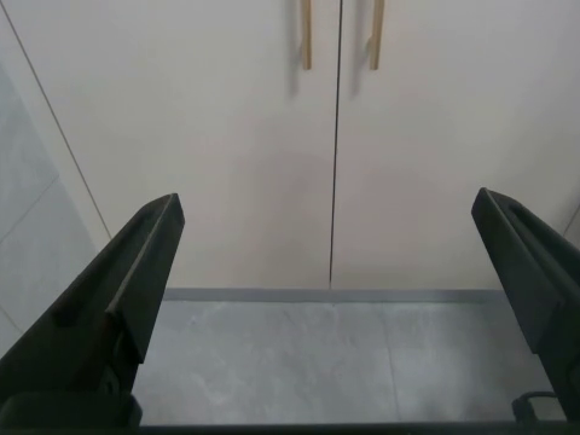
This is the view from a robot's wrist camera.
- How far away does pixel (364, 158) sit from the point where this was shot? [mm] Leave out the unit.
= 584
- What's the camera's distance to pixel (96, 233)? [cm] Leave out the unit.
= 70.4
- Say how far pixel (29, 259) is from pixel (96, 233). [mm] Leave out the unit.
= 143
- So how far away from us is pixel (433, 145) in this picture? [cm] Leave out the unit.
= 56.2
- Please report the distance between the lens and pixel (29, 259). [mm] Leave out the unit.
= 568
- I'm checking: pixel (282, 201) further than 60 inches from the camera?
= no
